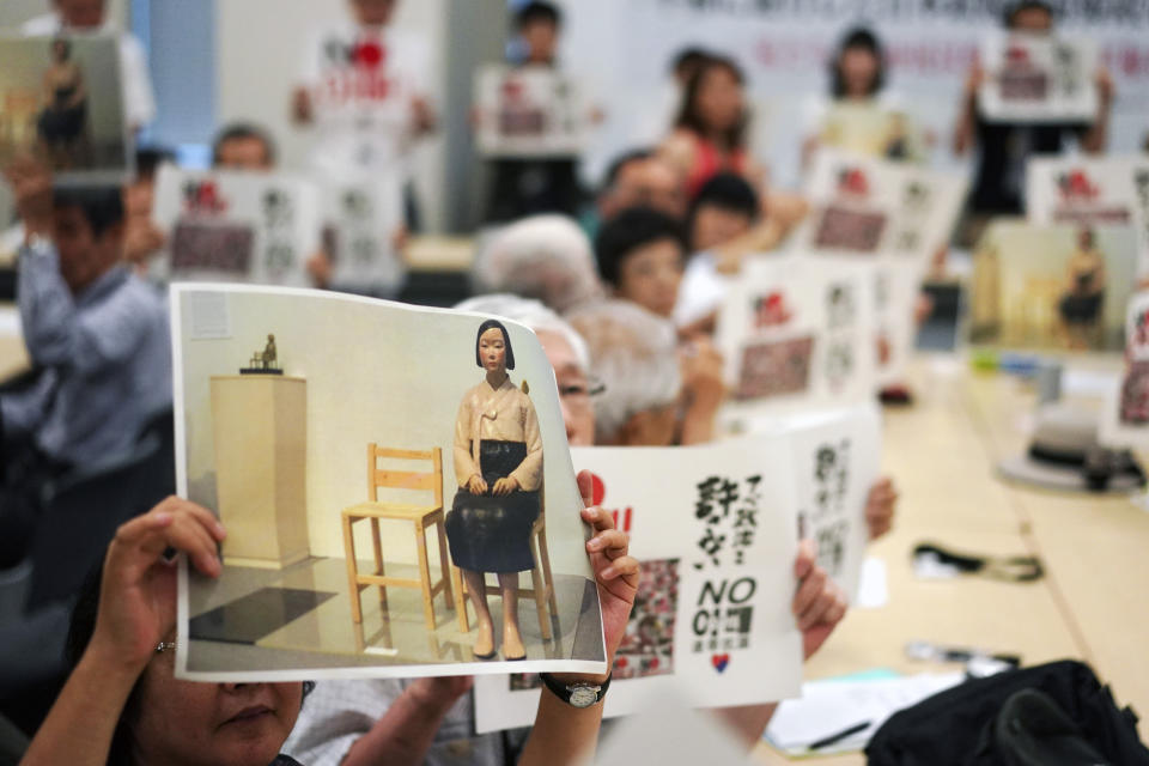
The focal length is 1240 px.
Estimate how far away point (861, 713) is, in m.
1.722
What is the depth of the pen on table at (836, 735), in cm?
162.7
